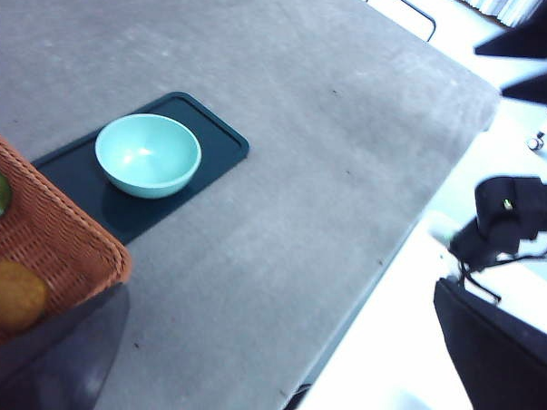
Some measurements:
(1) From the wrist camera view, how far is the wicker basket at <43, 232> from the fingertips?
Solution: 415 mm
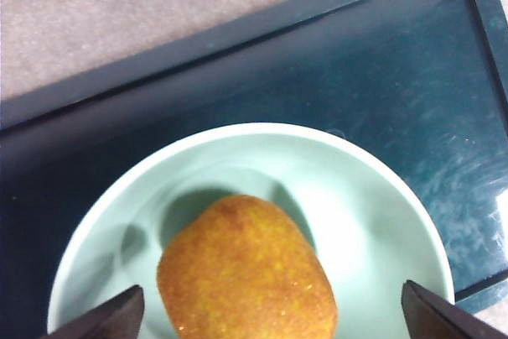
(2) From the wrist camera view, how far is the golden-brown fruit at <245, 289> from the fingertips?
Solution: 11 mm
